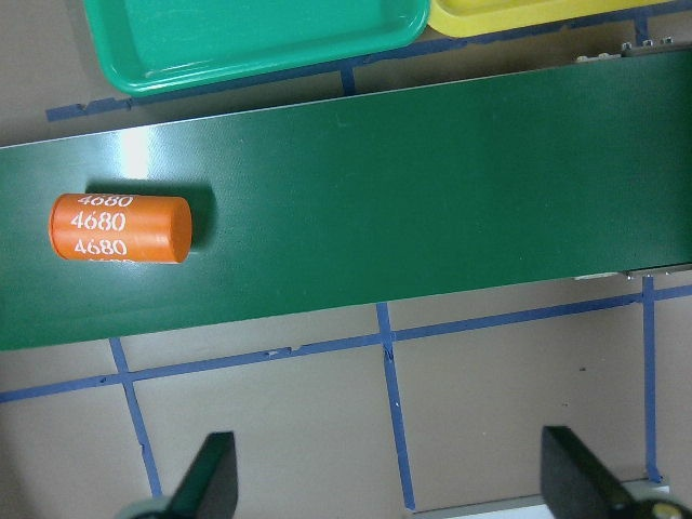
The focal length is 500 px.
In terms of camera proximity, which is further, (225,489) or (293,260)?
(293,260)

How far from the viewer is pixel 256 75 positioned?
0.40 m

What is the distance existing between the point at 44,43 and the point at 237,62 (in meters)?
0.16

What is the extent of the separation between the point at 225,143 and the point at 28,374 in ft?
1.01

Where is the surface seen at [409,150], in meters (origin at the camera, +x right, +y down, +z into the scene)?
(0.040, -0.074, 0.350)

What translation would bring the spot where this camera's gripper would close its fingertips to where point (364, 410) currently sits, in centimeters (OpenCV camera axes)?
(0.1, 8.6, 31.3)

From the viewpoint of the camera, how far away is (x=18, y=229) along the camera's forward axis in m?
0.36

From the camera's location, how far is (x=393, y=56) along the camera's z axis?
40.0 centimetres

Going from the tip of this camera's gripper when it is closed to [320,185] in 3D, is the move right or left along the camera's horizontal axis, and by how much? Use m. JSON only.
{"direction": "left", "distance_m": 0.033}

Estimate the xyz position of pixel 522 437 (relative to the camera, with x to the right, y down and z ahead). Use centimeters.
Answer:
(16.4, 17.4, 48.0)

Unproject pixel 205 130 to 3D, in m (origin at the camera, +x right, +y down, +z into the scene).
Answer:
(-0.102, -0.088, 0.349)

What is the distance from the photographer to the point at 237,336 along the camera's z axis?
0.46 m

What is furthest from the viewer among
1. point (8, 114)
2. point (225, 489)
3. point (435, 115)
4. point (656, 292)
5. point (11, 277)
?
point (656, 292)

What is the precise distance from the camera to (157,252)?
34.0 centimetres

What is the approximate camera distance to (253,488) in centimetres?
49.4

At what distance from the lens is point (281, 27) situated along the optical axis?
0.39 metres

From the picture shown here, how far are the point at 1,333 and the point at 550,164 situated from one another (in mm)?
427

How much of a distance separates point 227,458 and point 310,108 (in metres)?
0.26

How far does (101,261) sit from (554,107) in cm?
33.2

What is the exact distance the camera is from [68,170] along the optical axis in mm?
356

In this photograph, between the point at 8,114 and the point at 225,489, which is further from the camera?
the point at 8,114

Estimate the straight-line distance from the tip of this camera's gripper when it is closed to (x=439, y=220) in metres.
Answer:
0.23

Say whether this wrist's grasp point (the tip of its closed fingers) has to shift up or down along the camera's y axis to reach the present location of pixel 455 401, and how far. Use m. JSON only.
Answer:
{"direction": "down", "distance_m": 0.077}

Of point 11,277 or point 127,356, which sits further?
point 127,356

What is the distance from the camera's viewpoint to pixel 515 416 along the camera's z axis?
47.5cm

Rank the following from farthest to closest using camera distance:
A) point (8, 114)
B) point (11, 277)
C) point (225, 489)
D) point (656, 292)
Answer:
point (656, 292), point (8, 114), point (11, 277), point (225, 489)

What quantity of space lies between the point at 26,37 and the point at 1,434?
0.37m
